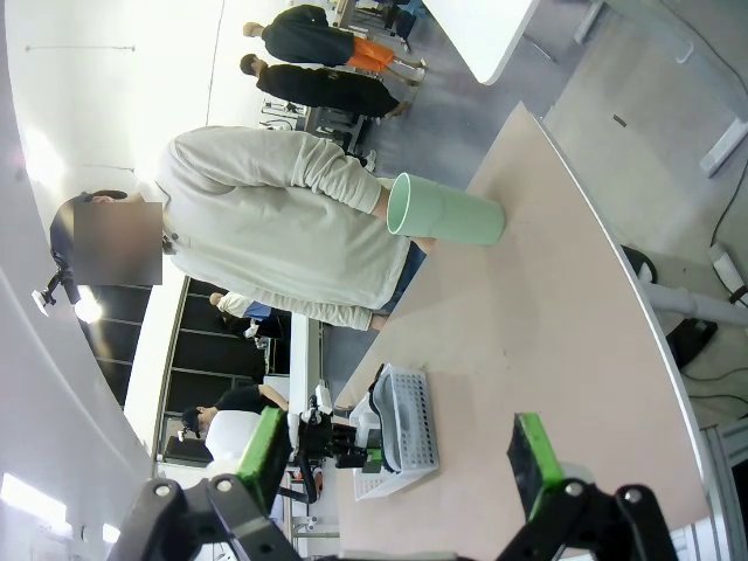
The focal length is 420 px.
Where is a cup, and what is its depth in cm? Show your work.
Position in the image: (444, 210)
Endpoints: (388, 201), (504, 224)
Size in the image = sqrt((504 - 388)**2 + (224 - 201)**2) = 118 px
Actual size ~ 17.2 cm
Distance = focal length * actual size / size in the image = 420 * 17.2 / 118 = 61.2 cm
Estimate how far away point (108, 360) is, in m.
5.26
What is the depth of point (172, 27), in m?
3.93
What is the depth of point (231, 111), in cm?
512.6
